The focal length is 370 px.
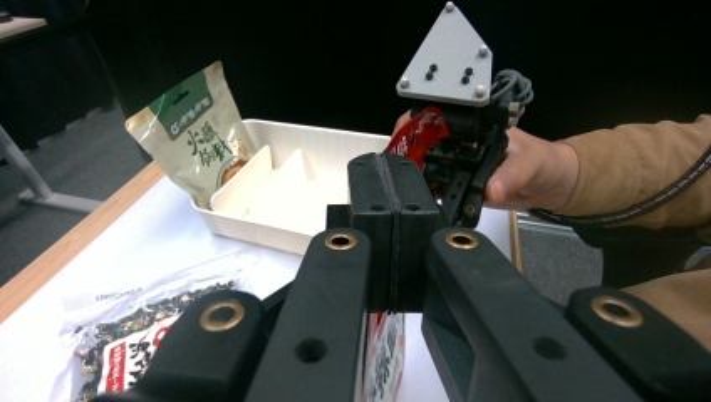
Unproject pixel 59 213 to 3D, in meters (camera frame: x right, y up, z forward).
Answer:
(-1.295, -0.053, 1.578)

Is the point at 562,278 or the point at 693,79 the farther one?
the point at 562,278

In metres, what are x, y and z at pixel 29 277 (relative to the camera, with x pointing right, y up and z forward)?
(-0.394, -0.092, 0.436)

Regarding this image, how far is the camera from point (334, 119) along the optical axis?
2.731 ft

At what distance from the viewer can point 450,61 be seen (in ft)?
0.721

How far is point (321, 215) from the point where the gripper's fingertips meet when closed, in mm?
369

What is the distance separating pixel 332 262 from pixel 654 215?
37.7 cm

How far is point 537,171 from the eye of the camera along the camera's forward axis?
0.274 metres

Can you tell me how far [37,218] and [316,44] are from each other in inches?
61.93

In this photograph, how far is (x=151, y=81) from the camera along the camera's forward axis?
134.8 cm

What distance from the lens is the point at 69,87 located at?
2125mm

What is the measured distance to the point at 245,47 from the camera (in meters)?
0.832

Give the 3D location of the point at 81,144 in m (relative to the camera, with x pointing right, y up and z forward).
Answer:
(-1.543, 0.319, 2.030)

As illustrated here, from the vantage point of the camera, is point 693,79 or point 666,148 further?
point 693,79

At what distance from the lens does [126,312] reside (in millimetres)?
362

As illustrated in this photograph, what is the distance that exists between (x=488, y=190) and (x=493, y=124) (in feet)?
0.152

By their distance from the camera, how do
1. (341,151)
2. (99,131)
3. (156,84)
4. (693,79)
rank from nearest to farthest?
1. (341,151)
2. (693,79)
3. (156,84)
4. (99,131)

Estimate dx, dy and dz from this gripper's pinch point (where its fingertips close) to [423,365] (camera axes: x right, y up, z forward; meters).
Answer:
(0.055, -0.150, 0.212)

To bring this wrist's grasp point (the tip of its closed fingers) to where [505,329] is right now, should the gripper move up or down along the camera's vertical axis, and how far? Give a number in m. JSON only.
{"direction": "down", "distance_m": 0.023}

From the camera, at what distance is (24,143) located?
6.381 feet

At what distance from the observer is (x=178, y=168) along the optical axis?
1.315 feet

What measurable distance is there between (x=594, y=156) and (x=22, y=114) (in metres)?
2.579

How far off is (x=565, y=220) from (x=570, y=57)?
452mm

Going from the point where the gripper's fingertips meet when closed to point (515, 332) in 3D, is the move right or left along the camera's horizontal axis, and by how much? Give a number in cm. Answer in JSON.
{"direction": "right", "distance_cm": 1.8}

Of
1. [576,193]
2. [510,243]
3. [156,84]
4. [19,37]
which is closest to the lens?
[576,193]

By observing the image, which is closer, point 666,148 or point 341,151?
point 666,148

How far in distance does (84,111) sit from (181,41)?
1725mm
